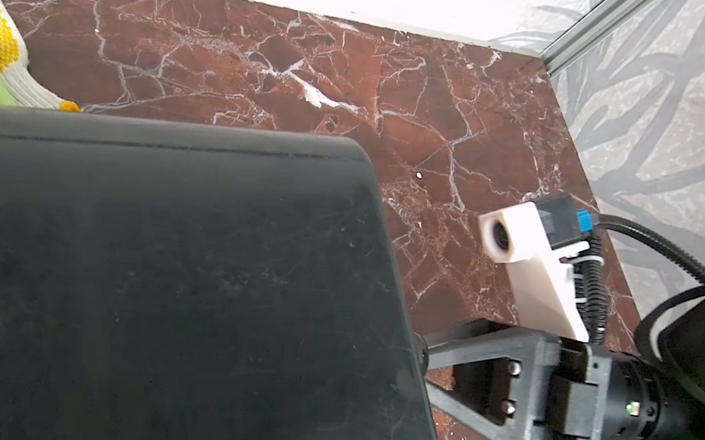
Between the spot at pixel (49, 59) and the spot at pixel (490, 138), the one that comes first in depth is the spot at pixel (49, 59).
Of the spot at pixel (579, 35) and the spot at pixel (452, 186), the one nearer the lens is the spot at pixel (452, 186).
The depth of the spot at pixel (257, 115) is 386 mm.
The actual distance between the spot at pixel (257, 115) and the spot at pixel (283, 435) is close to 319 mm.
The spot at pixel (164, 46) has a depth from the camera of 360 mm.
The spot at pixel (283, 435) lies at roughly 114 mm from the camera.
